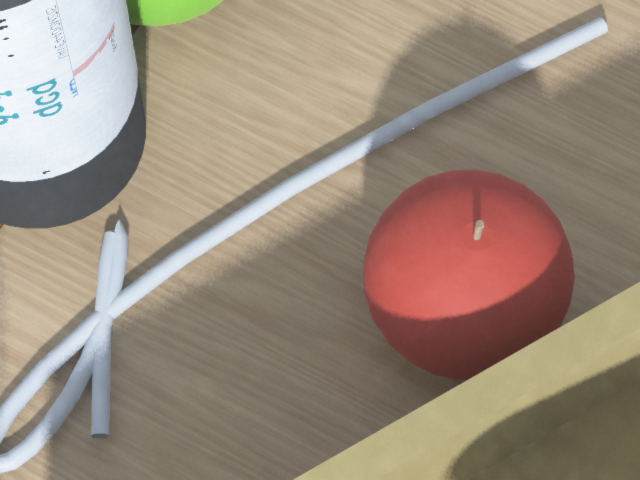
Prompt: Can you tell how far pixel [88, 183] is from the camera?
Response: 63 cm

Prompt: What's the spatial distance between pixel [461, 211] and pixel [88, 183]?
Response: 13 cm

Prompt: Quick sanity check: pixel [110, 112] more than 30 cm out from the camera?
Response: Yes

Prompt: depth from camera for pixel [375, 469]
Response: 54 cm

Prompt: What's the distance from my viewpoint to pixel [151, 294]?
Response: 64 cm

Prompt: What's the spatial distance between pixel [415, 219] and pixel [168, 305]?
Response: 10 cm

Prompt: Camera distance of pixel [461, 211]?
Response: 58 cm

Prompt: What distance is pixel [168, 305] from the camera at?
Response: 64 cm

